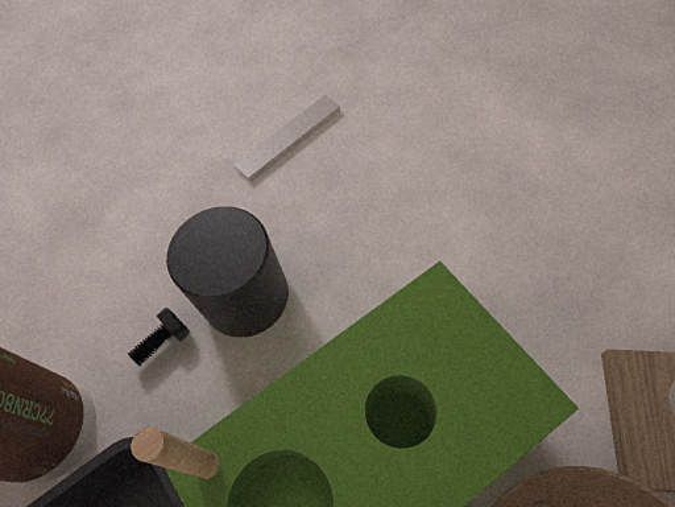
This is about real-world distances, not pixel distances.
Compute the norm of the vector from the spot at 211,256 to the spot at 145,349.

8.1cm

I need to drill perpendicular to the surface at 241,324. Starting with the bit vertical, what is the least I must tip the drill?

90°

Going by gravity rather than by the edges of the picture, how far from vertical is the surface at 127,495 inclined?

90°

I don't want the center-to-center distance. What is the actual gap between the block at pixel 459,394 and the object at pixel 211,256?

5.4cm

